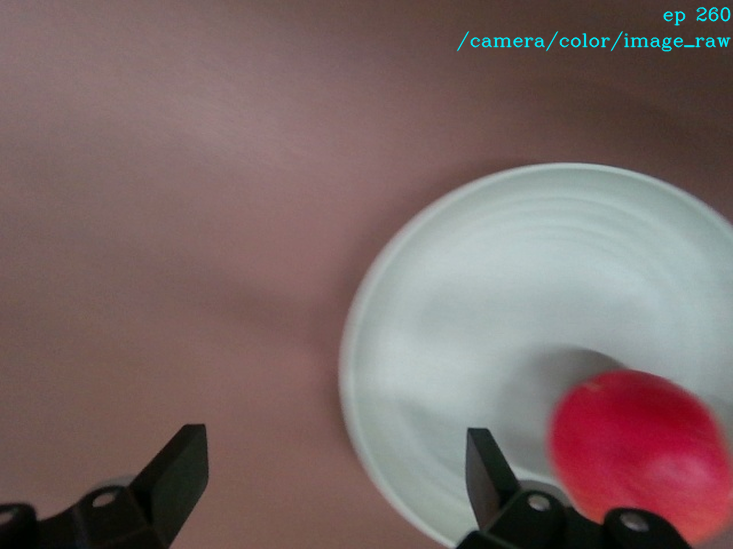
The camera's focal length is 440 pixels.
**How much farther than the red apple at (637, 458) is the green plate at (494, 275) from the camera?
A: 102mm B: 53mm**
B

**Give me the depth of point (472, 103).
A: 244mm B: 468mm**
A

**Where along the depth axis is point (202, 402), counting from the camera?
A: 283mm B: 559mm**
A

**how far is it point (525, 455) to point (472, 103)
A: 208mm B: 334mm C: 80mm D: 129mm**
A

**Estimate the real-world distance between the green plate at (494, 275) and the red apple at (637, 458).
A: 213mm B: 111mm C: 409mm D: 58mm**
B

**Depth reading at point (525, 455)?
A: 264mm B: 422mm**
A

